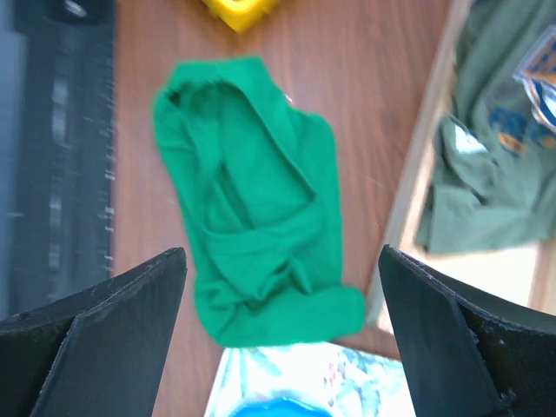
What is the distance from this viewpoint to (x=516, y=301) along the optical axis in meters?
0.46

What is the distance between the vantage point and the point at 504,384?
0.216 feet

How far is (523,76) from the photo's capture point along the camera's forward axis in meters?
0.40

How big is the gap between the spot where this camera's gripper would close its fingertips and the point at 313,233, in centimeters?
25.3

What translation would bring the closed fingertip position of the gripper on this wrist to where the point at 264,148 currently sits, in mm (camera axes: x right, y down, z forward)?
(-23, -97, 261)

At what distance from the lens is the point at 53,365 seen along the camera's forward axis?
0.212ft

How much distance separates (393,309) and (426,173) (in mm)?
330

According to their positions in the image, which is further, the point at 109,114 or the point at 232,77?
the point at 109,114

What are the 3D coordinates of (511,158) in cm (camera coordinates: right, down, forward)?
(30.0, -7.3, 44.8)

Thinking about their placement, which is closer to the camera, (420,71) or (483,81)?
(483,81)

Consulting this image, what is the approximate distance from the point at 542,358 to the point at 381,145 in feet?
1.47

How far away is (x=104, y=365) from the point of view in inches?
3.25

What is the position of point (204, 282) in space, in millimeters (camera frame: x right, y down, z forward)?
(-92, 79, 390)

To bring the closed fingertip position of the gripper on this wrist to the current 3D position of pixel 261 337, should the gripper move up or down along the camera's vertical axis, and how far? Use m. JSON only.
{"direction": "down", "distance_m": 0.121}

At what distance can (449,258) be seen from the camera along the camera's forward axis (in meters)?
0.46

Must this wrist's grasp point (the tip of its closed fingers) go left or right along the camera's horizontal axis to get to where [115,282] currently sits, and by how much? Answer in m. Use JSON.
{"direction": "left", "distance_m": 0.049}

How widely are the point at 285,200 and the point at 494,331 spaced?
34.1cm

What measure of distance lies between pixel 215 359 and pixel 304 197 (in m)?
0.22

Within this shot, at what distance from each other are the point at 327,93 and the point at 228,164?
18.2 cm

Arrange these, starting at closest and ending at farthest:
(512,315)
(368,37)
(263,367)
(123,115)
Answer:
(512,315) → (263,367) → (123,115) → (368,37)

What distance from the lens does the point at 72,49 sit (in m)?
0.44

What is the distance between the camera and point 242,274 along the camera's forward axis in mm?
379

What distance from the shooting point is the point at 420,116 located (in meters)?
0.49

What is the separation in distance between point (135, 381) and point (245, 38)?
1.570 feet

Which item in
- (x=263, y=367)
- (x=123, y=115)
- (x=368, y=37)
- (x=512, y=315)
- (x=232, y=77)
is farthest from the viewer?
(x=368, y=37)

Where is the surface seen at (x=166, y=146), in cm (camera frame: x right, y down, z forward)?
(-14.3, -8.1, 41.1)

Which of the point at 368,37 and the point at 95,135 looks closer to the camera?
the point at 95,135
